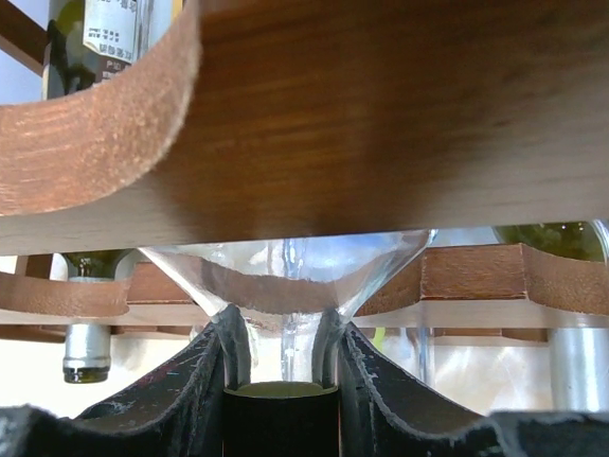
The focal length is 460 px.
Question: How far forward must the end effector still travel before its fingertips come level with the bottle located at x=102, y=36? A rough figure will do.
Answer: Estimated 22 centimetres.

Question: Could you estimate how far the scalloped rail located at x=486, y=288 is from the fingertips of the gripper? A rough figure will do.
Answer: The gap is 6 centimetres.

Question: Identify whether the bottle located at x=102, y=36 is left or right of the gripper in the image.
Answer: That's left.

